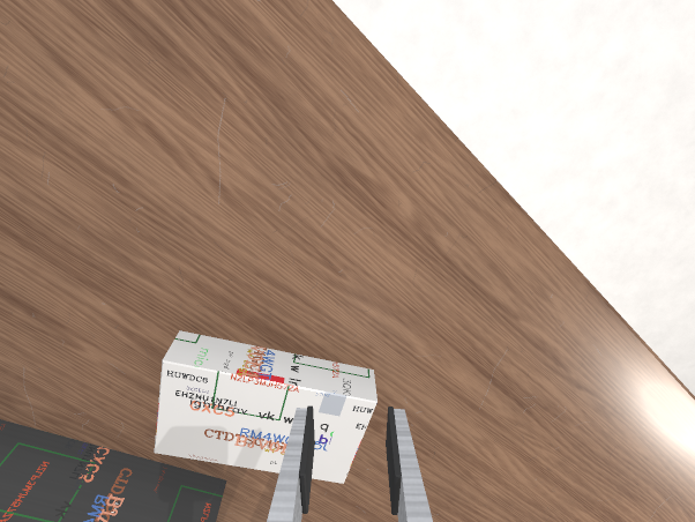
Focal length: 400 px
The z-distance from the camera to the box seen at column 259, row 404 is 243 mm.
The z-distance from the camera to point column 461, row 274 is 240 mm.
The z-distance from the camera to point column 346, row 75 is 191 mm.
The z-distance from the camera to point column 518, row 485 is 327 mm.
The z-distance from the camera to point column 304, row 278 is 239 mm.
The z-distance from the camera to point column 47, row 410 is 281 mm.
